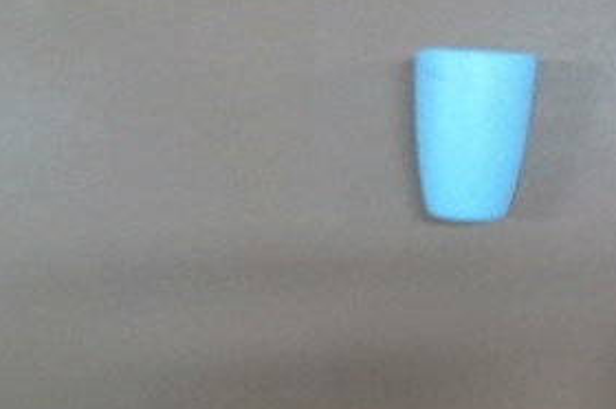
<question>In which horizontal direction must the small light-blue plastic cup at <471, 91> be translated to be centred in the frame?
a) left
b) right</question>
<answer>a) left</answer>
<question>Is the small light-blue plastic cup at <471, 91> narrow enough to grasp if the fingers open to 4 centimeters?
a) No
b) Yes</question>
<answer>a) No</answer>
